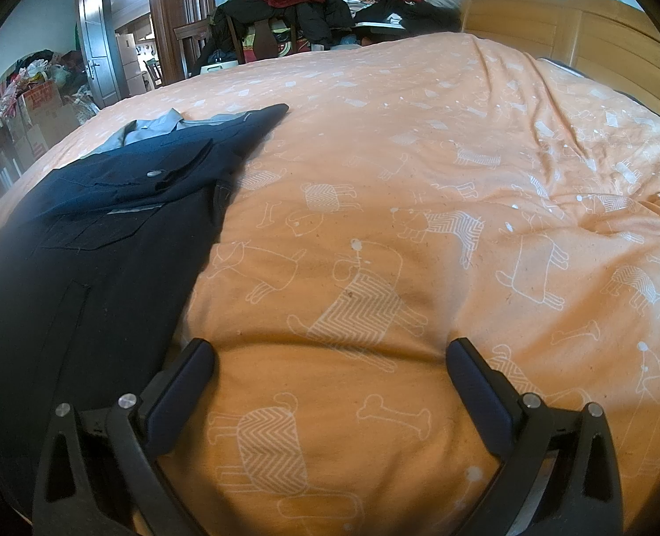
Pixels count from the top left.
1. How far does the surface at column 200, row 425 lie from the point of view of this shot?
76 mm
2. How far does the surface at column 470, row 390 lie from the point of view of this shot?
74 mm
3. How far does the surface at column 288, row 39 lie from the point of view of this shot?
1070 mm
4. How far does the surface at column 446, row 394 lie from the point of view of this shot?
84 mm
